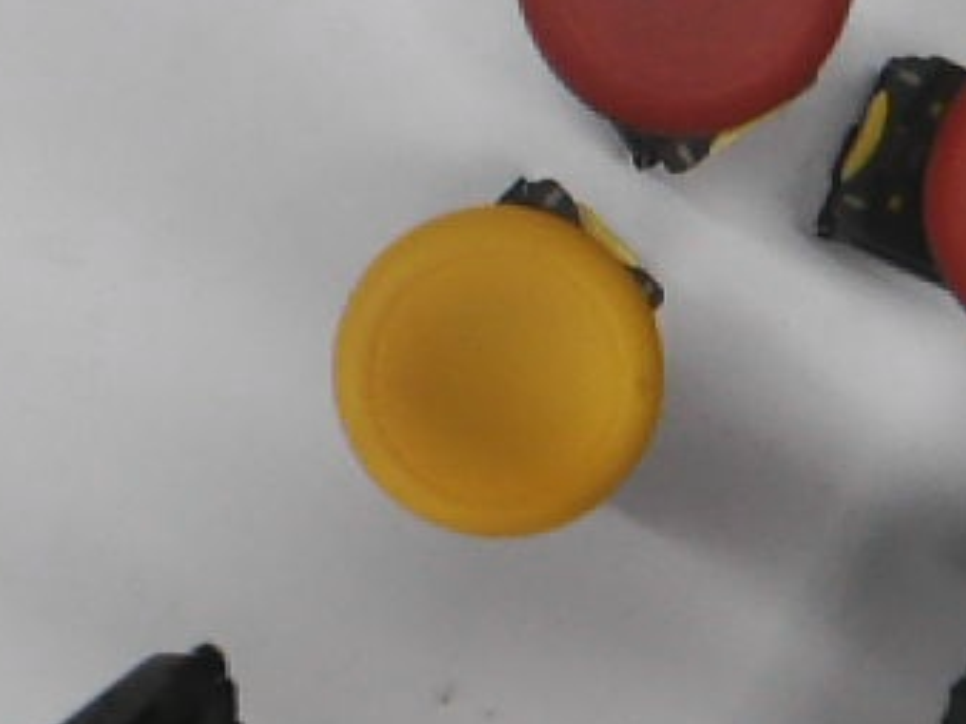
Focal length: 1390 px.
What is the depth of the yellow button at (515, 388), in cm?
16.0
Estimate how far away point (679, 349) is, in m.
0.236
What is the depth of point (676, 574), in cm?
24.1
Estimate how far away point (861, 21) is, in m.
0.228
